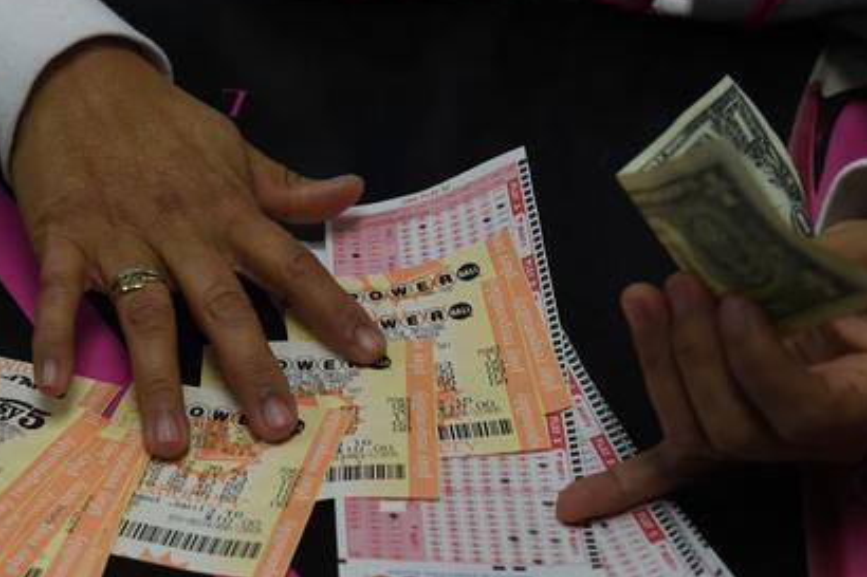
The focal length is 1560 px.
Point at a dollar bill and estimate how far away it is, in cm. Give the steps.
Location: (743, 214)
Edges: (667, 132), (836, 315)
Span in pixels = sqrt((836 - 667)**2 + (315 - 132)**2) = 249 px
Actual span ~ 8.5 cm
Distance from the camera = focal length * actual span / span in pixels = 1560 * 8.5 / 249 = 53.3 cm
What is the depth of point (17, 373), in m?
0.69
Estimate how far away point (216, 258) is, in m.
0.71
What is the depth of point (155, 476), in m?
0.65
